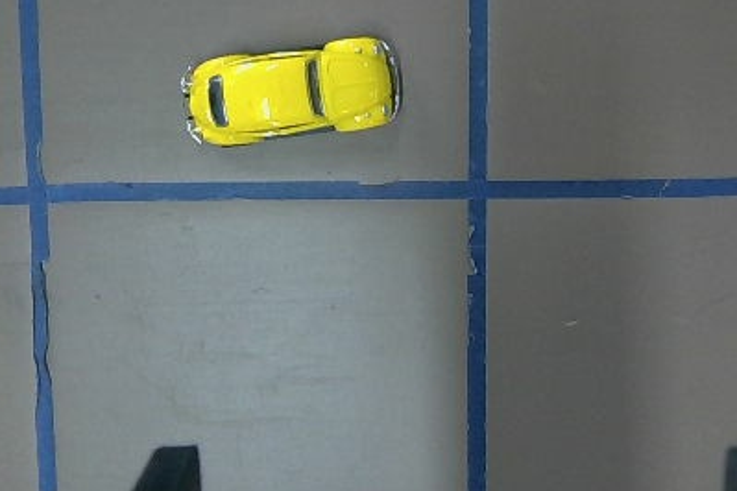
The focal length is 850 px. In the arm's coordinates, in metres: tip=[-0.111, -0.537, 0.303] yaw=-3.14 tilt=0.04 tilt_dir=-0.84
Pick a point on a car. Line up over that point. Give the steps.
Car: at (337, 87)
Spot straight below the gripper: (429, 224)
Error right in the picture ≈ -0.047 m
Error up in the picture ≈ 0.074 m
Picture right, in the arm's axes = (cos(yaw), sin(yaw)) = (cos(-3.14), sin(-3.14)) = (-1.000, -0.002)
Picture up, in the arm's axes = (-sin(yaw), cos(yaw)) = (0.002, -1.000)
Move = error right × picture right + error up × picture up = -0.047 × (-1.000, -0.002) + 0.074 × (0.002, -1.000) = (0.047, -0.074) m
Goal = tip + move = (-0.111, -0.537) + (0.047, -0.074) = (-0.064, -0.611) m
Distance to move = √(0.047² + (-0.074)²) = 0.088 m
Lined up already (within 0.02 m)? 0.088 ≥ 0.02, so no
